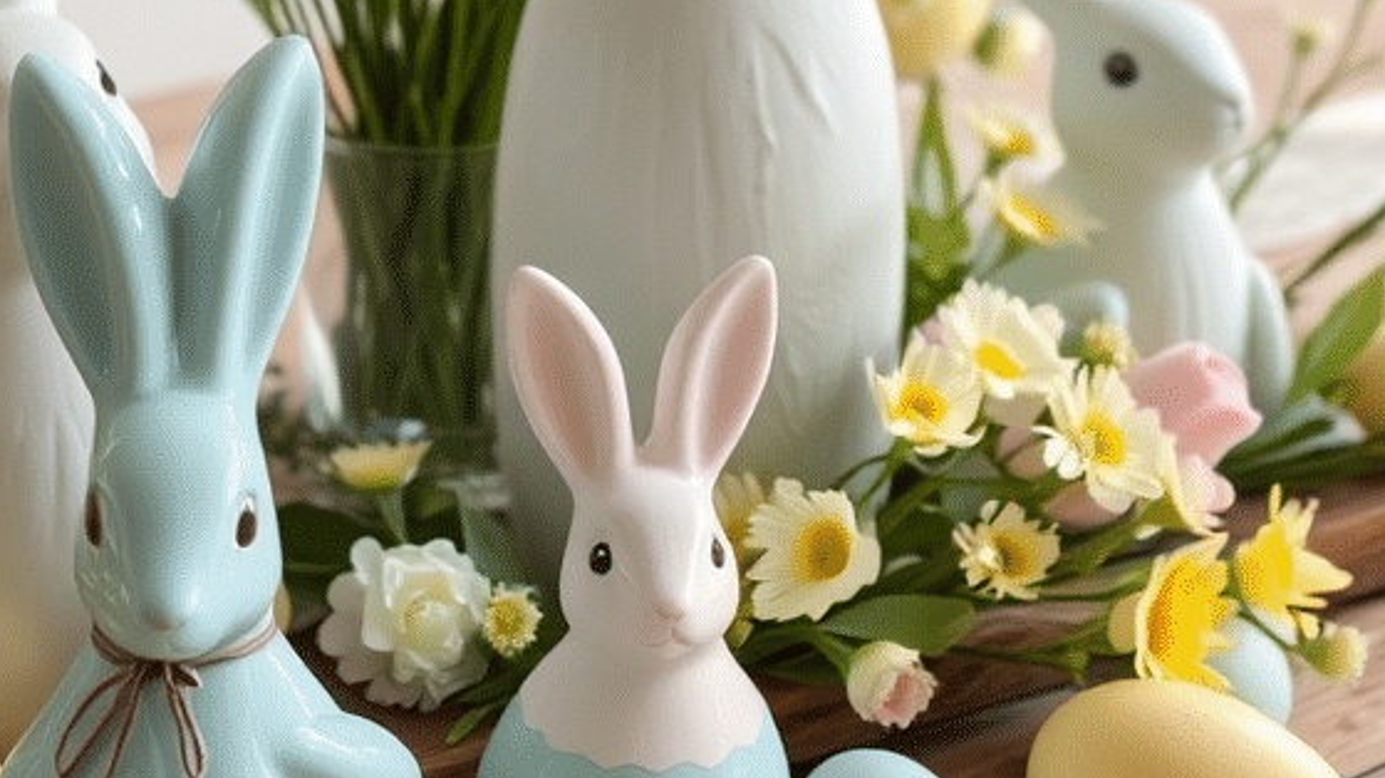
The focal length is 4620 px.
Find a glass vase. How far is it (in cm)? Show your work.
Location: (407, 291)
Opposite edges: (400, 149), (415, 422)
Size in pixels = sqrt((415 - 400)**2 + (422 - 149)**2) = 273 px
True size ~ 6.1 cm
Distance = focal length * true size / size in pixels = 4620 * 6.1 / 273 = 103.2 cm
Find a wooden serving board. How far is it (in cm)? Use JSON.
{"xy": [823, 714], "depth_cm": 95.4}
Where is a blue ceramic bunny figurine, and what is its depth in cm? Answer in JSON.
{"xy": [182, 677], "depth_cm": 82.7}
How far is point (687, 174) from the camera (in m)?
0.93
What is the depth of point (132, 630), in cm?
82.0
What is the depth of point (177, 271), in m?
0.83
